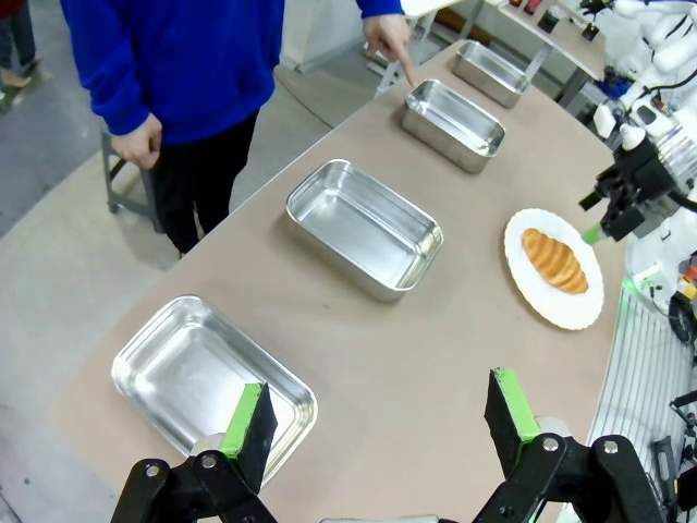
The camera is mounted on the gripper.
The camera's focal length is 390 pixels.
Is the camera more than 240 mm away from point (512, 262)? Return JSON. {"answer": true}
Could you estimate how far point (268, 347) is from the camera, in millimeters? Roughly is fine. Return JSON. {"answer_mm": 431}
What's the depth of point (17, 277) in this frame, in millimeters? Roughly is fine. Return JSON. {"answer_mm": 1131}
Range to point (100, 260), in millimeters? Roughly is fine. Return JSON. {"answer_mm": 1273}
